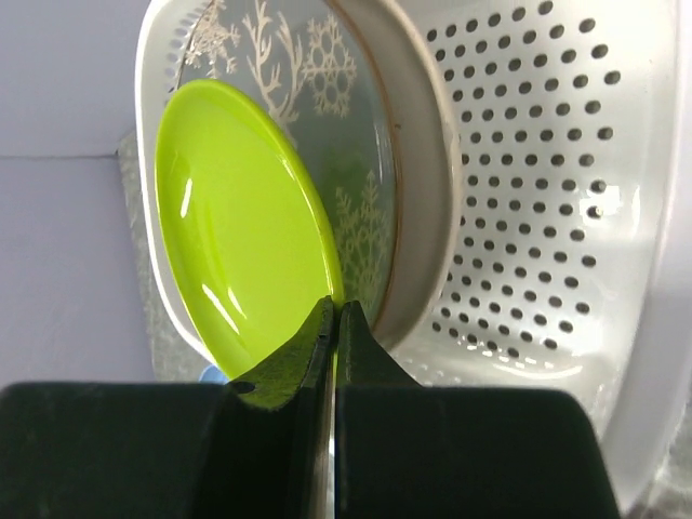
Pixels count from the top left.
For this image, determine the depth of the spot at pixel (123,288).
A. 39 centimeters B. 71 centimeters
B. 71 centimeters
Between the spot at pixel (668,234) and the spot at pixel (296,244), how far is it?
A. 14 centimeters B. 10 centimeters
A. 14 centimeters
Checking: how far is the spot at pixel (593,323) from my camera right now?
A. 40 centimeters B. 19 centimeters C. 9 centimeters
B. 19 centimeters
